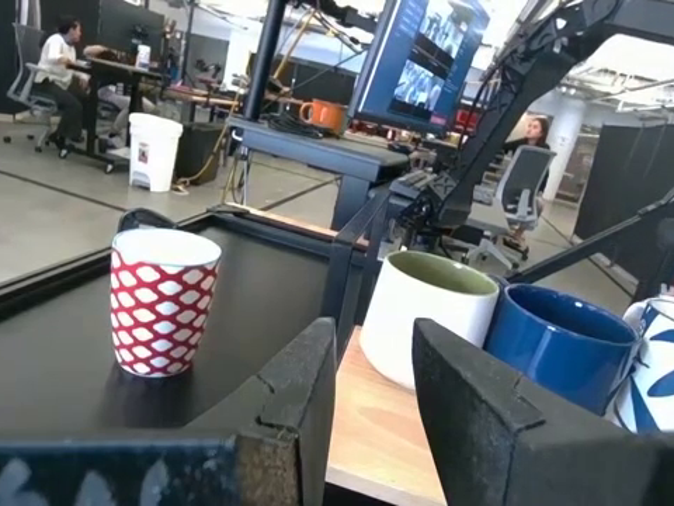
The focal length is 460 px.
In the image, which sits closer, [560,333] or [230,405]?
[230,405]

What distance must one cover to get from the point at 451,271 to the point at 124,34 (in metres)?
4.719

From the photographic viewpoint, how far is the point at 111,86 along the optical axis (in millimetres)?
4061

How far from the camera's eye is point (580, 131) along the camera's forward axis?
4.060m

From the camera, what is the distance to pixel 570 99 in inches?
158.55

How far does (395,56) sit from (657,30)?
621 millimetres

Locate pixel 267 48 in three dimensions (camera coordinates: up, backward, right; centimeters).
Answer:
(55.4, -123.3, -18.9)

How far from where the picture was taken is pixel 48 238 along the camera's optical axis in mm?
2582

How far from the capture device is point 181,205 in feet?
11.693

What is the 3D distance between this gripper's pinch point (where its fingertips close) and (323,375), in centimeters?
3.4

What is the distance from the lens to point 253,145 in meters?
1.223

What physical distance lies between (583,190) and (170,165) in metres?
3.674

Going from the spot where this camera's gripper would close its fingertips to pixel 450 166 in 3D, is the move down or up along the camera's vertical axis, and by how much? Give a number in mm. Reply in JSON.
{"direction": "up", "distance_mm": 152}

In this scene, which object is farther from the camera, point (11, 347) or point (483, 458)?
point (11, 347)

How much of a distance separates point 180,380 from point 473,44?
1.398 meters

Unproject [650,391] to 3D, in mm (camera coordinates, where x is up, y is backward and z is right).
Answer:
(-106, -345, 240)

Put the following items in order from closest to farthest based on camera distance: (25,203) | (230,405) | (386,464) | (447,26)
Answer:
1. (230,405)
2. (386,464)
3. (447,26)
4. (25,203)

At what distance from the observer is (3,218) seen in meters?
2.698

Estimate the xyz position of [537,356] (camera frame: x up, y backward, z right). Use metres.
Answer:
(-0.076, -0.335, 0.148)

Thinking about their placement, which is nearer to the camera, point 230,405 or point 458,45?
point 230,405

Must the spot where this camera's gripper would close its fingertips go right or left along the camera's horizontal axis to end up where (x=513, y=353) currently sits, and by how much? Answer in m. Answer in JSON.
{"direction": "right", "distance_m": 0.126}

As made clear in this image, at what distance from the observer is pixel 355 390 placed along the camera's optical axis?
0.343m

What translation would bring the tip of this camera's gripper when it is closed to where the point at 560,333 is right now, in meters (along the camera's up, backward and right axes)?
(-0.038, -0.216, 0.151)

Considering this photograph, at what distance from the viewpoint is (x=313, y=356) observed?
0.271 feet

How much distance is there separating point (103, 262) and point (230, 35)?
4.504 meters

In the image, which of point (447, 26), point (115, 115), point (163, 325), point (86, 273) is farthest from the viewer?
point (115, 115)

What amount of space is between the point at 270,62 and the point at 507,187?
258.4 cm
